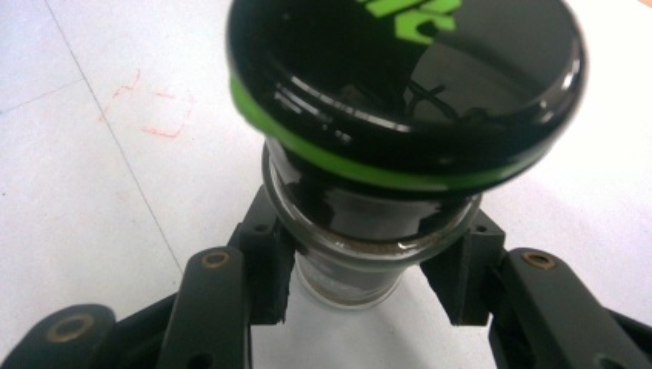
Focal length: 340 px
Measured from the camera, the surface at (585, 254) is 13.5 centimeters away.
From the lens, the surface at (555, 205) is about 14.4 centimeters away.
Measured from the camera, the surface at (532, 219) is 14.1 centimeters away.
